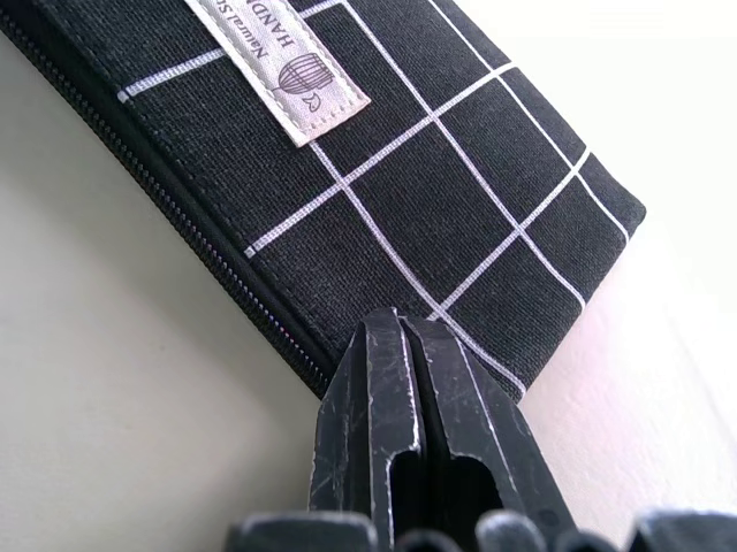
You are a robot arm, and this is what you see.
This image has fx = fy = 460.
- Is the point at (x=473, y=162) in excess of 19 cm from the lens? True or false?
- false
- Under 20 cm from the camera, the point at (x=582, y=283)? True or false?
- true
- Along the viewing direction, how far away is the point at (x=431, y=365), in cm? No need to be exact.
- approximately 7 cm
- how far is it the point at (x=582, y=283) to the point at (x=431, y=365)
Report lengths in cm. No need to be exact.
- approximately 8 cm
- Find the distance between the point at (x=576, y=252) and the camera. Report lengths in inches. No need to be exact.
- approximately 5 in
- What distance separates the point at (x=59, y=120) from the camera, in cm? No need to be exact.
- approximately 10 cm
